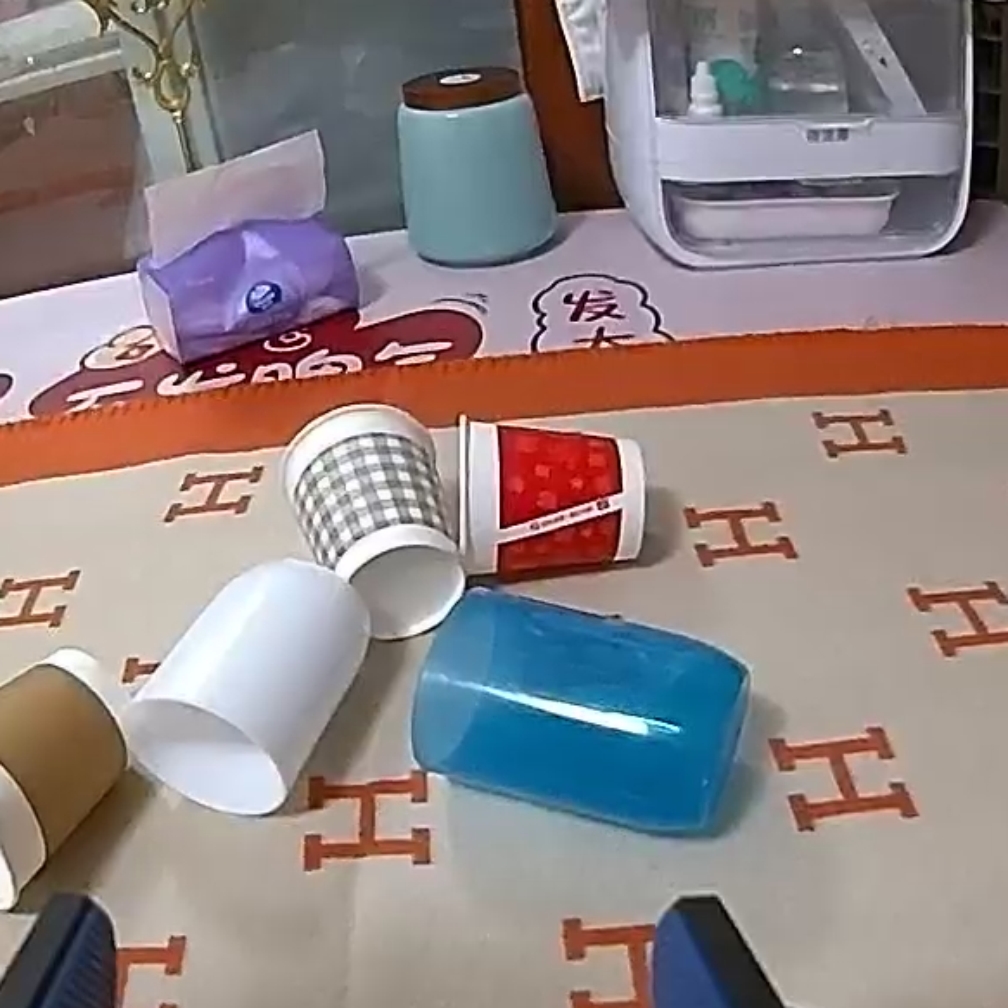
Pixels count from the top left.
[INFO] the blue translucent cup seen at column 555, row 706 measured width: 6.6 cm
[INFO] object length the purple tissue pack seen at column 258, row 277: 14.3 cm
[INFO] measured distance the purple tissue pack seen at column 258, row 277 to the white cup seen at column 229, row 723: 42.8 cm
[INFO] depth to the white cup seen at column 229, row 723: 35.5 cm
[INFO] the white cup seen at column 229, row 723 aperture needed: 6.2 cm
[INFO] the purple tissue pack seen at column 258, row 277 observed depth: 68.4 cm
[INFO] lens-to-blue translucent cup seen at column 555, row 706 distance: 33.9 cm
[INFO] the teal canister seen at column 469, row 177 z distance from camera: 70.3 cm
